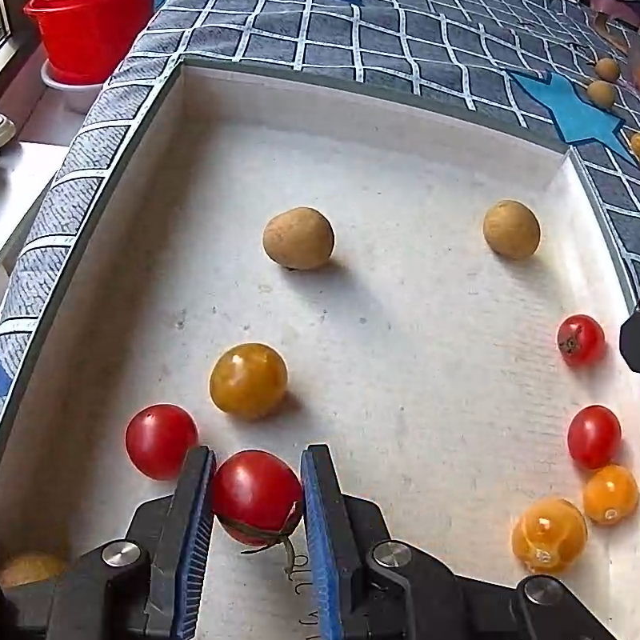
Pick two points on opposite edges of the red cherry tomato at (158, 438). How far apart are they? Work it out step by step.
Actual span ≈ 2.1 cm
Endpoints: (140, 471), (178, 406)
Apparent span = √((178 − 140)² + (471 − 406)²) = 75 px
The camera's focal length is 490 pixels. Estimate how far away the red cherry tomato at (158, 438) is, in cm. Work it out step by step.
Distance from the camera = focal length × actual span ÷ apparent span = 490 × 2.1 ÷ 75 = 13.7 cm
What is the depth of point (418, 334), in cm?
17.7
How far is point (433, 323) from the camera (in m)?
0.180
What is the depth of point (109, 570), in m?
0.074
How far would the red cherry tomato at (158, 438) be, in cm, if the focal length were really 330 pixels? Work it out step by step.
Distance from the camera = focal length × actual span ÷ apparent span = 330 × 2.1 ÷ 75 = 9.2 cm
